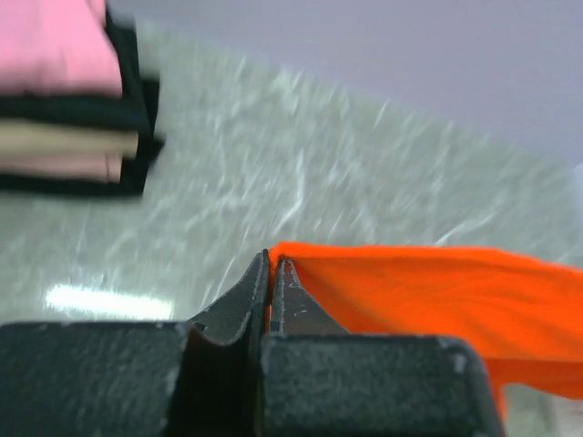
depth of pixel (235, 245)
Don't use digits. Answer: four hundred ninety-nine millimetres
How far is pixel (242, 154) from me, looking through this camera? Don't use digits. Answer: five hundred fifty-six millimetres
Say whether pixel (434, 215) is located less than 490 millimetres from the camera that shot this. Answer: nope
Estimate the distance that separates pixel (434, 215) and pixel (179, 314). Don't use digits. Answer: four hundred fifty-seven millimetres
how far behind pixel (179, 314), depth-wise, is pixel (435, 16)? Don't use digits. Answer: ninety-four millimetres
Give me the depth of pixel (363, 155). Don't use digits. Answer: six hundred thirty-four millimetres
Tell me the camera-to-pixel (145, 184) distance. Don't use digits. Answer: four hundred eighty-nine millimetres
